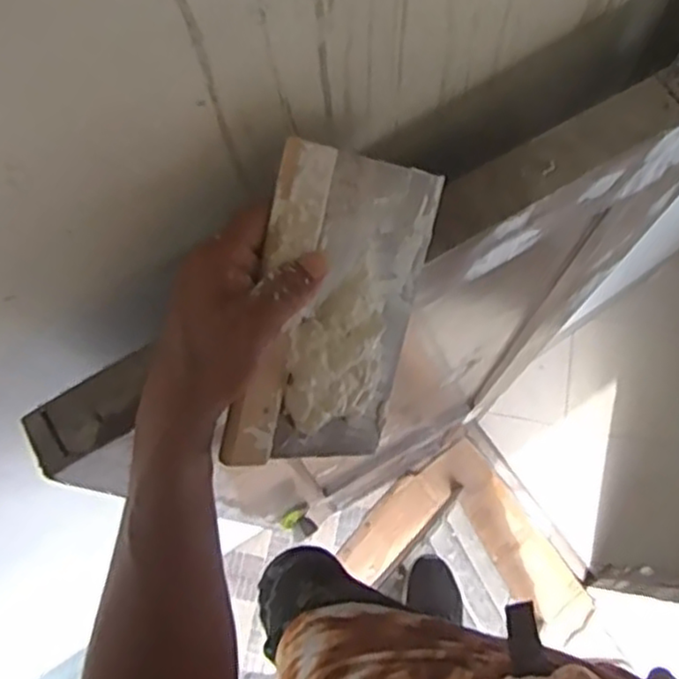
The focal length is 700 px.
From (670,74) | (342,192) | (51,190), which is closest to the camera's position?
(51,190)

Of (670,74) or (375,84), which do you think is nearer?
(375,84)

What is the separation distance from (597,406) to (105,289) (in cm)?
256.8

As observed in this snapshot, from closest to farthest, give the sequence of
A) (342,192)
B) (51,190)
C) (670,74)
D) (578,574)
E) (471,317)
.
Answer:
(51,190) < (342,192) < (670,74) < (471,317) < (578,574)

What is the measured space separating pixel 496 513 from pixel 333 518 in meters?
0.609

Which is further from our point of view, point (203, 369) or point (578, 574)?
point (578, 574)

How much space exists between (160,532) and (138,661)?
8.3cm

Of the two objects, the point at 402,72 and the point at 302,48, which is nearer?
the point at 302,48

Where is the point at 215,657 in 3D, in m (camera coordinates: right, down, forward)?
(-0.075, 0.193, 0.458)

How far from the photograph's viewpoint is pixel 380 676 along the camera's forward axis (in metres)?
0.714

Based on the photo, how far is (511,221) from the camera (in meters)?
0.490

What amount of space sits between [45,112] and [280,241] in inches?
5.46

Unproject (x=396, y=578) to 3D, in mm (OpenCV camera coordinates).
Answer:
(123, 496, 1524)

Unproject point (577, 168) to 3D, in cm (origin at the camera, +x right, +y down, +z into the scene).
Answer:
(17.2, -12.3, 48.4)

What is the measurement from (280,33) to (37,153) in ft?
0.436

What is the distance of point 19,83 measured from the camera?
0.287 meters

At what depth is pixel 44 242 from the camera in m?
0.400

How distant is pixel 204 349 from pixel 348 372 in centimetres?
10.2

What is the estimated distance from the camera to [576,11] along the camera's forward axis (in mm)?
511

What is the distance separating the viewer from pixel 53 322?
474 millimetres

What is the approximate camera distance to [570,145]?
0.489 meters

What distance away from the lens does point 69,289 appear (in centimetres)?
45.5

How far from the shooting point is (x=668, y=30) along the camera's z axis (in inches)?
24.49
